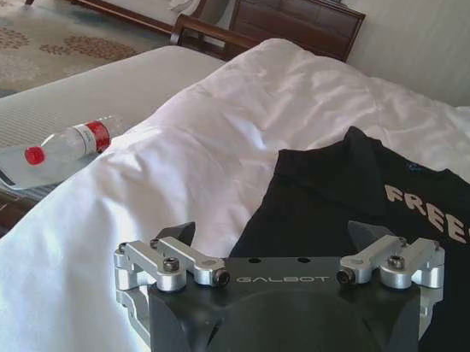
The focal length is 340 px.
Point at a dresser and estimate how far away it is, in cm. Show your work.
Pixel: (273, 9)
Endpoints: (236, 2), (357, 35)
Apparent span = sqrt((357 - 236)^2 + (35 - 2)^2) = 125 px
Real span: about 114.3 cm
Depth = focal length * real span / apparent span = 340 * 114.3 / 125 = 310.9 cm
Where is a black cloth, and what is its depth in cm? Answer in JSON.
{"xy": [354, 178], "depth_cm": 56.5}
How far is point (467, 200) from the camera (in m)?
0.66
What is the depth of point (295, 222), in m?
0.42
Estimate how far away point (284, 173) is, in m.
0.50
